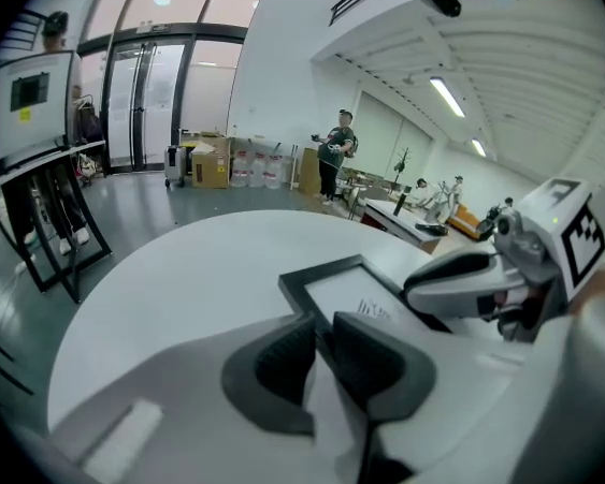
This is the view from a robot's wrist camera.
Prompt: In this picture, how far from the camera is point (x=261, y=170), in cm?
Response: 237.9

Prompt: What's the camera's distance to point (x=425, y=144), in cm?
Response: 379.8

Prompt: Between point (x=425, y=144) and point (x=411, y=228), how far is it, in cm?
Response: 522.3

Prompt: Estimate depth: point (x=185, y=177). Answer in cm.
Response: 233.5

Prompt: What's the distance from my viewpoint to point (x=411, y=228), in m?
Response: 0.928

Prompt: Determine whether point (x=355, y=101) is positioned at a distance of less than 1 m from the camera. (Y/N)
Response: N.

